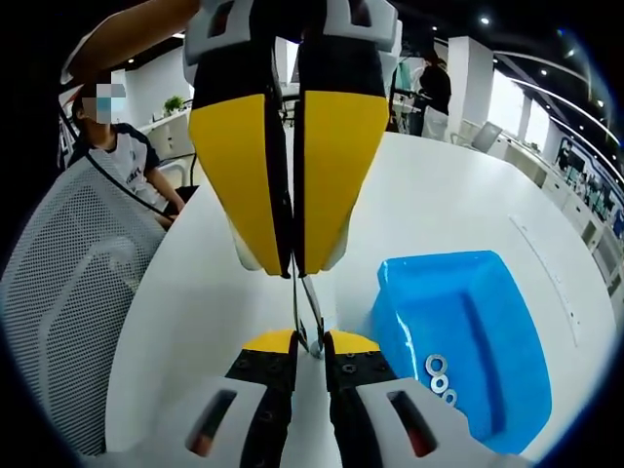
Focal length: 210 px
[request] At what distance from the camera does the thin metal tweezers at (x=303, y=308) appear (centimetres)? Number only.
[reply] 15.7
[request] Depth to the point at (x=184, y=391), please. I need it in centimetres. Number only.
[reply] 9.6
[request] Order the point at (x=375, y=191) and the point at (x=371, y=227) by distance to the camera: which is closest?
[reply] point at (x=371, y=227)
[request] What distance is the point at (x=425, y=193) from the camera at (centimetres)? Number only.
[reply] 29.4
